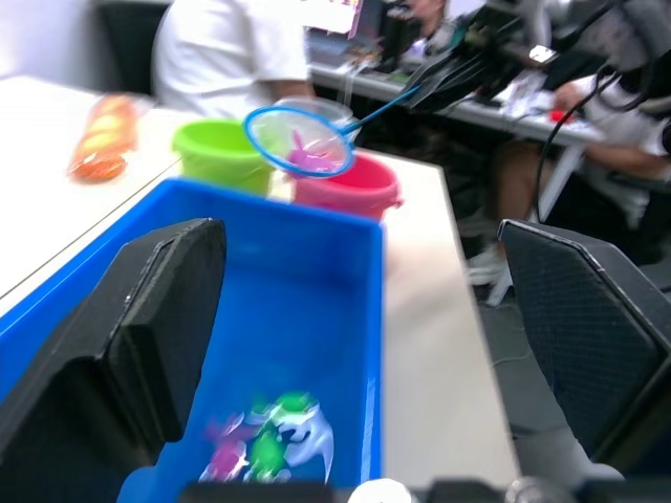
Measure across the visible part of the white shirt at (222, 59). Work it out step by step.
True span ≈ 34.2 cm
Opposite edges: (154, 59), (305, 59)
Span in pixels = 305 − 154 = 151 px
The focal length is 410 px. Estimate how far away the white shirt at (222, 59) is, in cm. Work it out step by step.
Distance = focal length × true span / span in pixels = 410 × 34.2 / 151 = 92.9 cm
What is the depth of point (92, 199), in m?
0.46
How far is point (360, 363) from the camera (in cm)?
24.3
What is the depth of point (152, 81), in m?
0.96
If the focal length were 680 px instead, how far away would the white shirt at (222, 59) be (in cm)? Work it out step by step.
Distance = focal length × true span / span in pixels = 680 × 34.2 / 151 = 154.0 cm
